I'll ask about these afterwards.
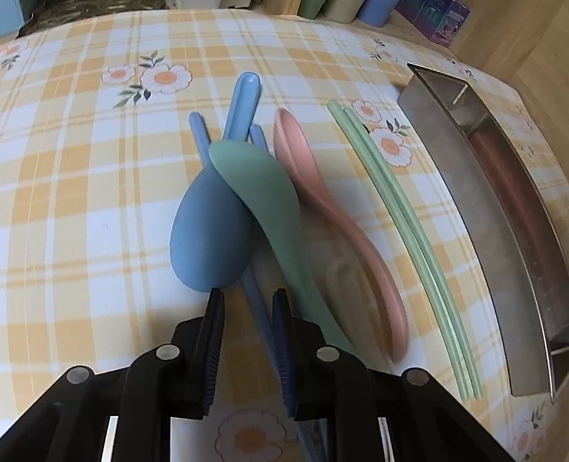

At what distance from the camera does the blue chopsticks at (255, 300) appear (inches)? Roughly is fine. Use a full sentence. Looking through the camera, the blue chopsticks at (255, 300) are about 5 inches away.
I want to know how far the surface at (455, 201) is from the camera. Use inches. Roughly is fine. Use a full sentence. The camera is separated from the surface at (455, 201) by 8 inches.
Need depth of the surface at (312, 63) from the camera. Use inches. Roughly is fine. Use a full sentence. The surface at (312, 63) lies at roughly 9 inches from the camera.
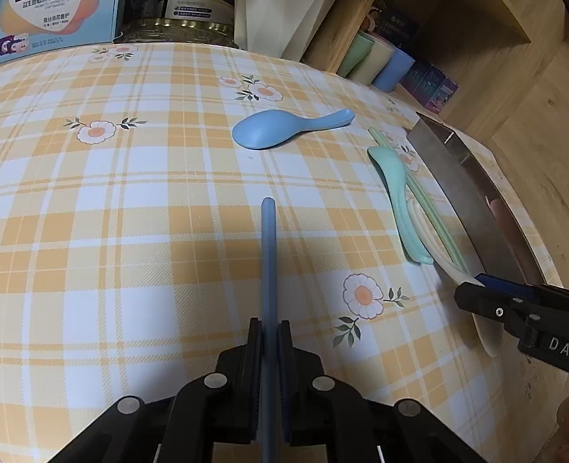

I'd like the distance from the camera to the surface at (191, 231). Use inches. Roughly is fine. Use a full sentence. The camera's distance to the surface at (191, 231) comes out to 6 inches.
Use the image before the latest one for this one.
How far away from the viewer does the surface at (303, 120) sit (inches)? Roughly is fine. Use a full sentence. As far as I can tell, the surface at (303, 120) is 8 inches from the camera.
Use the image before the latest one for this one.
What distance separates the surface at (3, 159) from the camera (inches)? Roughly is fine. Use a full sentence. In camera coordinates, the surface at (3, 159) has a depth of 5 inches.
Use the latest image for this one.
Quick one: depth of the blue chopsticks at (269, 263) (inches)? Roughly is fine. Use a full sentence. The distance from the camera to the blue chopsticks at (269, 263) is 6 inches.
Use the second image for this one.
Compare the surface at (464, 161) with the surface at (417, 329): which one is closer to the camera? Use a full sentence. Of the surface at (464, 161) and the surface at (417, 329), the one in front from the camera's view is the surface at (417, 329).
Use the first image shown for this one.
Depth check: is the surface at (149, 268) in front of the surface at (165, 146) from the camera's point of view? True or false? True.
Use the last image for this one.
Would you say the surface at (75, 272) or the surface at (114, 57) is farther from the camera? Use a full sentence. Between the surface at (114, 57) and the surface at (75, 272), the one that lies farther from the camera is the surface at (114, 57).
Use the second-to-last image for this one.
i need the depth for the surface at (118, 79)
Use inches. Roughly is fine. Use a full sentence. In camera coordinates, the surface at (118, 79) has a depth of 7 inches.
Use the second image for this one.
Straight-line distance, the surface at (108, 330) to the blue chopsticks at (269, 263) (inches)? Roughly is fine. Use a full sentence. The surface at (108, 330) and the blue chopsticks at (269, 263) are 3 inches apart.
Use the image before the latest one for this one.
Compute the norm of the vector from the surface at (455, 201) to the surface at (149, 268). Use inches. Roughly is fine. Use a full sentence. The vector from the surface at (455, 201) to the surface at (149, 268) has a length of 8 inches.
